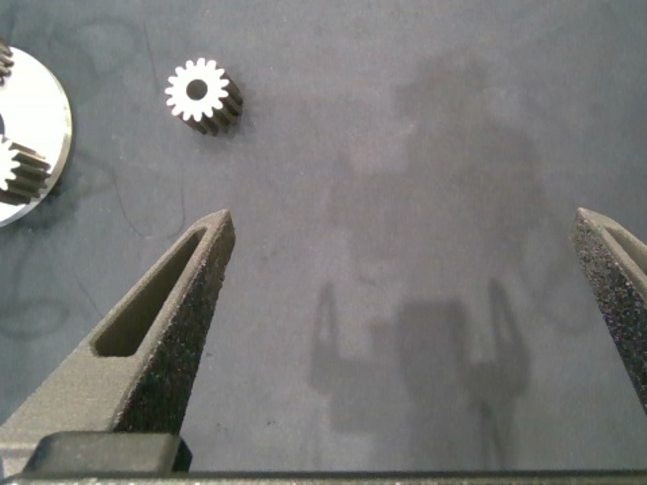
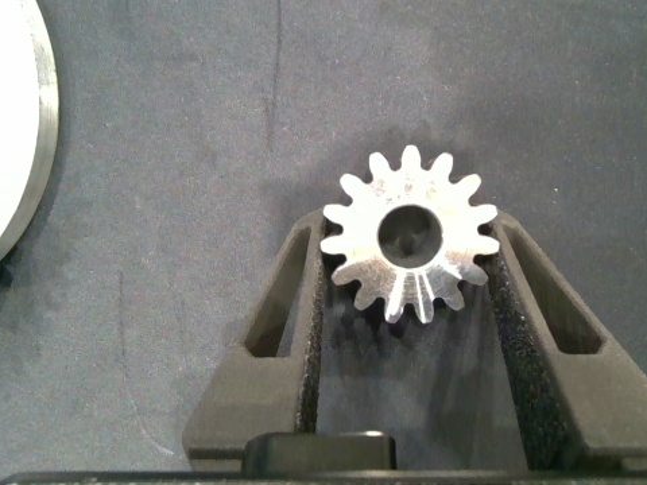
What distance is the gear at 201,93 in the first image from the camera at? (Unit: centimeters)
29.5 centimeters
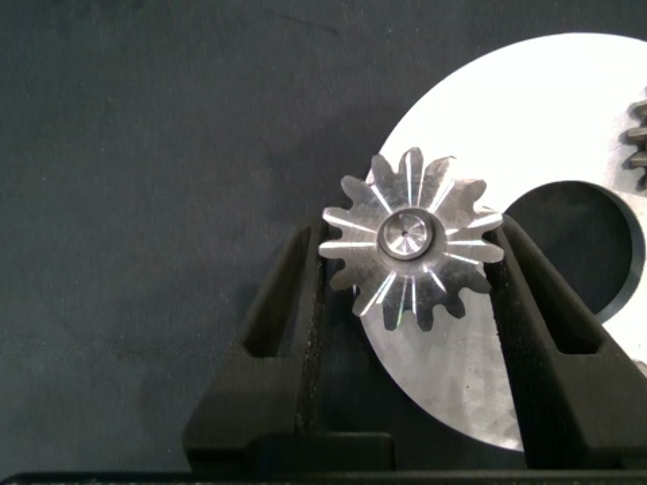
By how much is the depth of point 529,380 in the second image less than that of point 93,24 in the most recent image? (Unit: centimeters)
7.0 centimeters
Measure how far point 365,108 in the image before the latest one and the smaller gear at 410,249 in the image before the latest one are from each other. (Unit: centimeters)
4.2 centimeters
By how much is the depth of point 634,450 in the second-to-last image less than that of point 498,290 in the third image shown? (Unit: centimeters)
4.3 centimeters
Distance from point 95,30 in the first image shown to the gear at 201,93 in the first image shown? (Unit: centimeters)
11.2 centimeters
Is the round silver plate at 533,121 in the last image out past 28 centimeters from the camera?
no
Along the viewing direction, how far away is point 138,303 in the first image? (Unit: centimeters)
9.3 centimeters
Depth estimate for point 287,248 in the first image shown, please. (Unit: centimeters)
28.9 centimeters
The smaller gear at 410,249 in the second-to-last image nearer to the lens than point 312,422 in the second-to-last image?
no
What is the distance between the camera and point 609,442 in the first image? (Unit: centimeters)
23.9 centimeters
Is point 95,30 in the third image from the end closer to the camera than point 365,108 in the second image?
no
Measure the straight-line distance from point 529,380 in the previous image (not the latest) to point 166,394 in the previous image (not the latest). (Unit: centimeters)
11.0 centimeters
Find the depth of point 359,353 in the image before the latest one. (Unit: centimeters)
13.2 centimeters
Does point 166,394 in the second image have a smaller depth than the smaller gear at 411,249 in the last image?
no
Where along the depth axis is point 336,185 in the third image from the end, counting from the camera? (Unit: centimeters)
28.8 centimeters
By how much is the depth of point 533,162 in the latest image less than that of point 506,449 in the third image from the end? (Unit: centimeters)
12.5 centimeters
